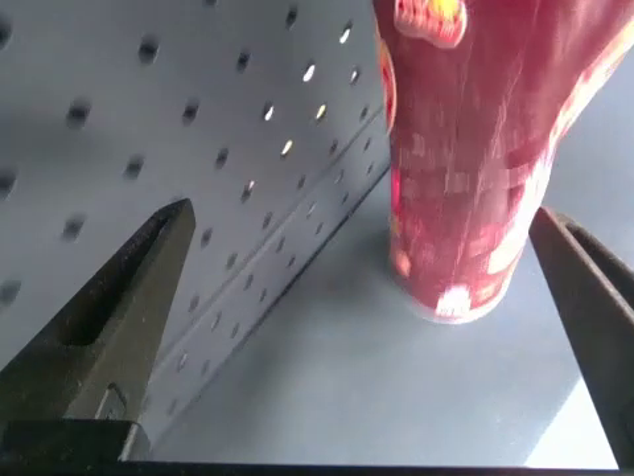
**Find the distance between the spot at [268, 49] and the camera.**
14.1 centimetres

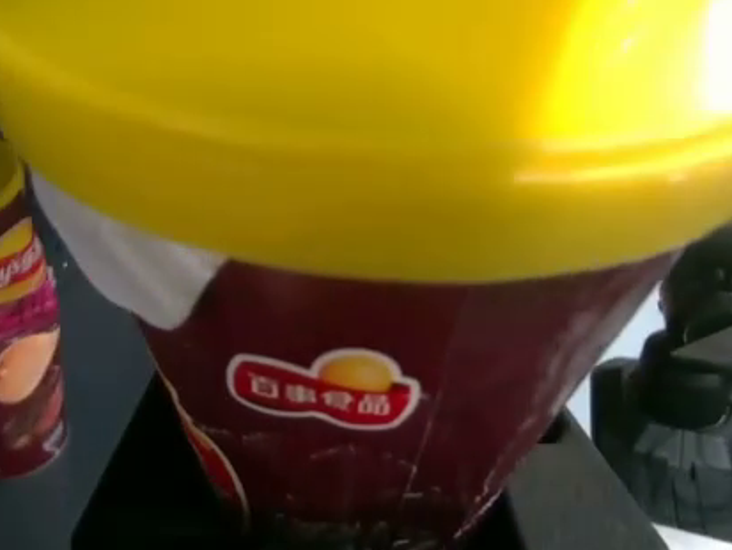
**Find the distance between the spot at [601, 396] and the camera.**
54.0 centimetres

